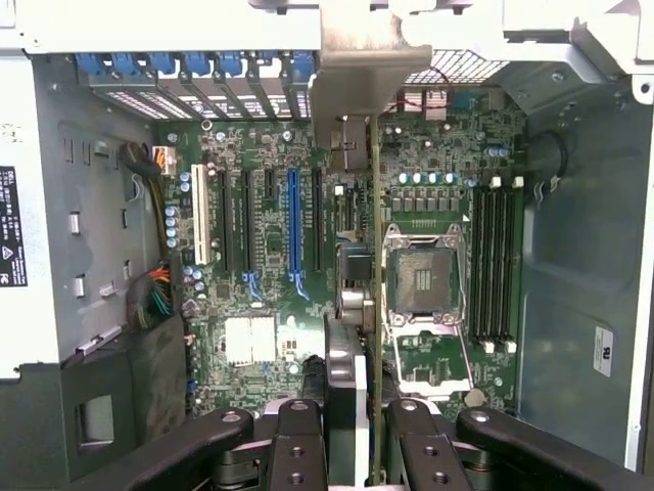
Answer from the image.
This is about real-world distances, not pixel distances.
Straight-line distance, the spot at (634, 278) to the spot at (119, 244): 33.3 centimetres.
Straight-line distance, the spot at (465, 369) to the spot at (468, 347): 2.2 centimetres.
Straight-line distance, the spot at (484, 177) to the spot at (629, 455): 22.5 centimetres.
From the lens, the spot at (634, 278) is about 22.5 centimetres away.
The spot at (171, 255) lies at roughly 35.1 centimetres from the camera.
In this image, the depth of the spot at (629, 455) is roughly 23.1 centimetres.
